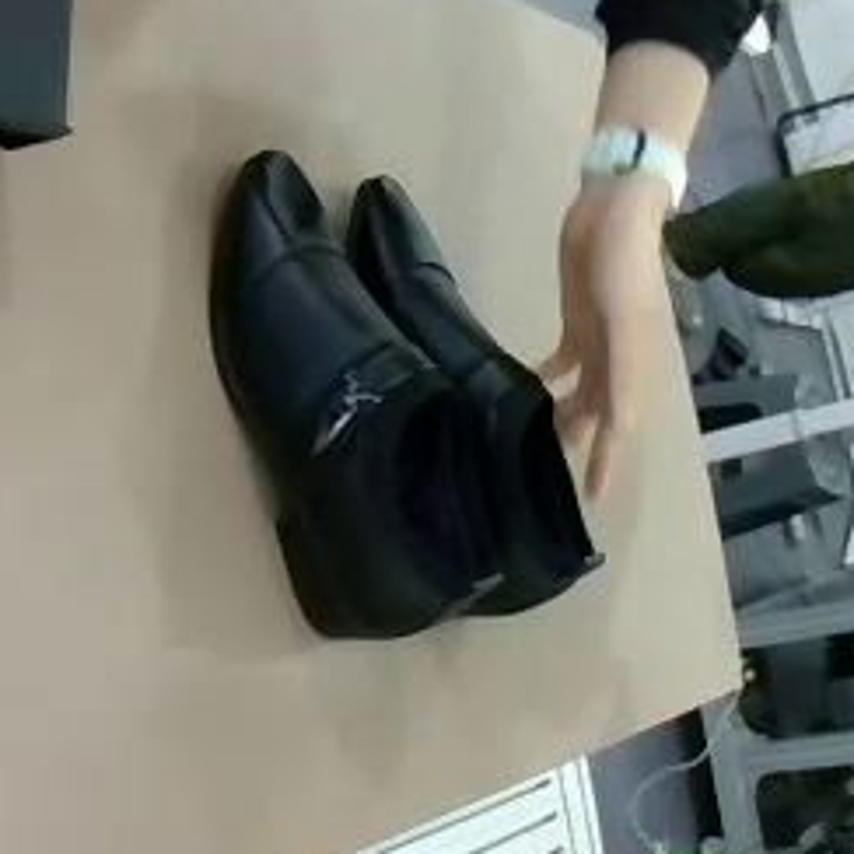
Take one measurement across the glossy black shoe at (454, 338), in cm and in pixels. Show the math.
True size ~ 26.7 cm
Edge pixels: (398, 182), (549, 600)
Size in the image = sqrt((549 - 398)**2 + (600 - 182)**2) = 444 px
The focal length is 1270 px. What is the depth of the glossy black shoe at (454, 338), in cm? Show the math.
Depth = focal length * true size / size in the image = 1270 * 26.7 / 444 = 76.4 cm
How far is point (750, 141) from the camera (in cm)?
392.6
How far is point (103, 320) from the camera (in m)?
0.610
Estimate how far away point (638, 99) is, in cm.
68.2
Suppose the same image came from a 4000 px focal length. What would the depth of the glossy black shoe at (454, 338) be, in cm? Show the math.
Depth = focal length * true size / size in the image = 4000 * 26.7 / 444 = 240.5 cm
